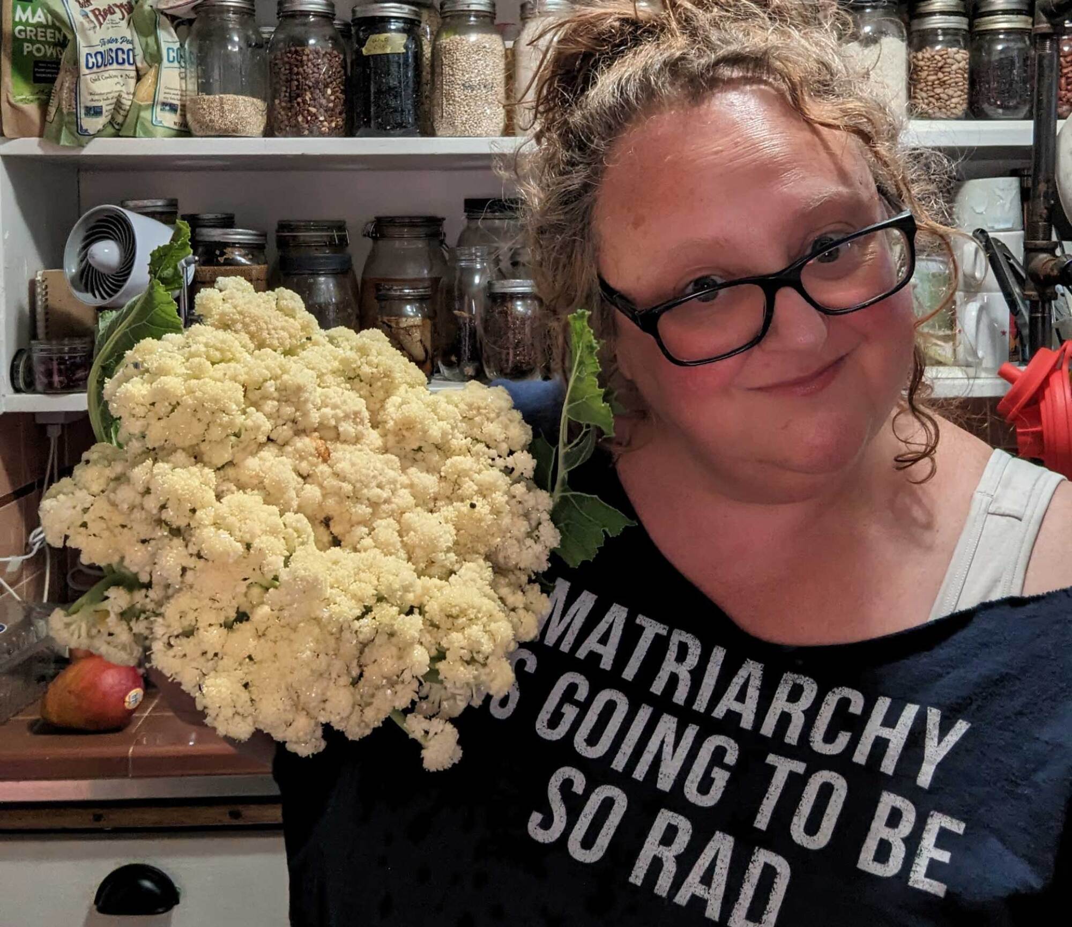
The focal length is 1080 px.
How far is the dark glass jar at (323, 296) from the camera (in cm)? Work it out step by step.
Edges: (280, 282), (355, 282)
Real size ≈ 10.7 cm
Apparent size = 355 - 280 = 75 px
Depth = focal length · real size / apparent size = 1080 · 10.7 / 75 = 154.1 cm
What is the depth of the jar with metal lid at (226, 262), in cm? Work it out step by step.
Edges: (194, 254), (266, 254)
Real size ≈ 10.1 cm
Apparent size = 266 - 194 = 72 px
Depth = focal length · real size / apparent size = 1080 · 10.1 / 72 = 151.5 cm
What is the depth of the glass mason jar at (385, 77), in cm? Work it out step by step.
Edges: (385, 3), (385, 137)
Real size ≈ 18.4 cm
Apparent size = 137 - 3 = 134 px
Depth = focal length · real size / apparent size = 1080 · 18.4 / 134 = 148.3 cm
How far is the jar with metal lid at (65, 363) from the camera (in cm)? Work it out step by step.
Edges: (31, 363), (91, 363)
Real size ≈ 8.5 cm
Apparent size = 91 - 31 = 60 px
Depth = focal length · real size / apparent size = 1080 · 8.5 / 60 = 153.0 cm
